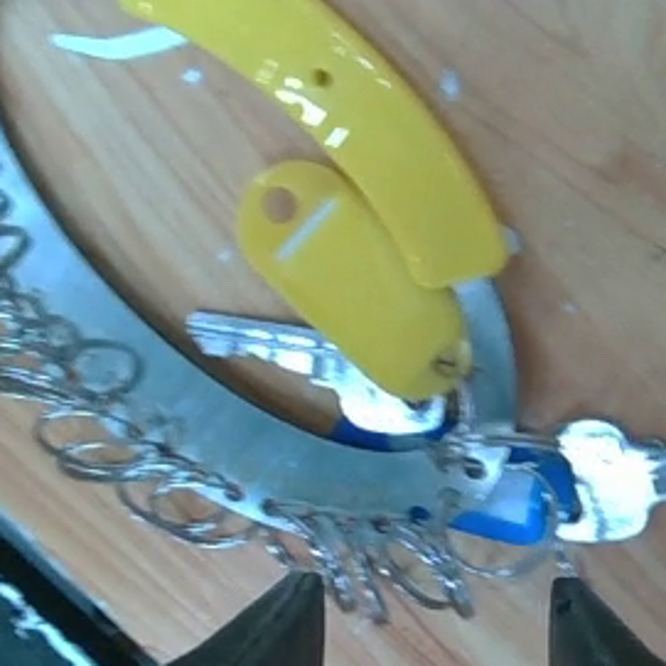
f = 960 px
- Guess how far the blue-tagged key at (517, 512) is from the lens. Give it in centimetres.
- 18.4 centimetres
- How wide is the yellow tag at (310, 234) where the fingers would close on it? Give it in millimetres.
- 20 millimetres
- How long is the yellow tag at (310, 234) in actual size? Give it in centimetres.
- 5.0 centimetres
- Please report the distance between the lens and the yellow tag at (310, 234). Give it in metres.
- 0.166 metres
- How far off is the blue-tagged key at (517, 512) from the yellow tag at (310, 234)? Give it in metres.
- 0.064 metres
